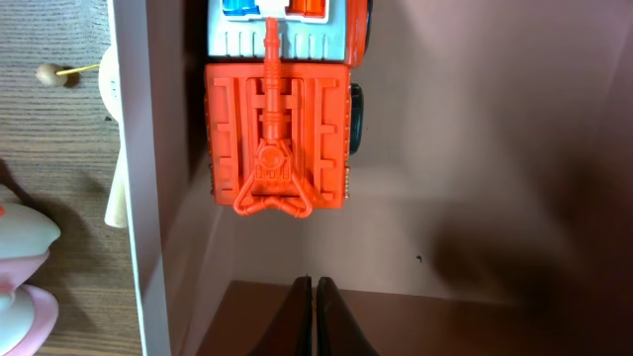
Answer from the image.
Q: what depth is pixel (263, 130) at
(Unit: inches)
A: 3.9 in
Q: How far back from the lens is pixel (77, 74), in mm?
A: 167 mm
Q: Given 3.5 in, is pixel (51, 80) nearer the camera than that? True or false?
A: false
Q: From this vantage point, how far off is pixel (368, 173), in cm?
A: 17.4 cm
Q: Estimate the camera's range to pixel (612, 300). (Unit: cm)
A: 14.7 cm
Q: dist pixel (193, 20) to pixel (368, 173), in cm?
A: 11.0 cm
